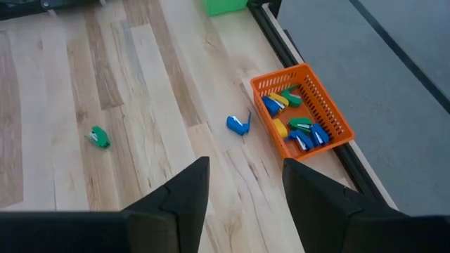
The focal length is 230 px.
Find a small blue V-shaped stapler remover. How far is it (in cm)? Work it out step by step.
Position in the image: (241, 128)
Edge pixels: (226, 124), (249, 124)
Size in pixels = 249 − 226 = 23 px
Physical size ≈ 4.0 cm
Distance = focal length × physical size ÷ size in pixels = 230 × 4.0 ÷ 23 = 40.0 cm
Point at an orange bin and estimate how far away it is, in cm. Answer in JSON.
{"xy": [318, 108], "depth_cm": 39.9}
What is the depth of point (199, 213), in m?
0.083
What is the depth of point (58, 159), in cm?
36.8
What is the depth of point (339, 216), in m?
0.062
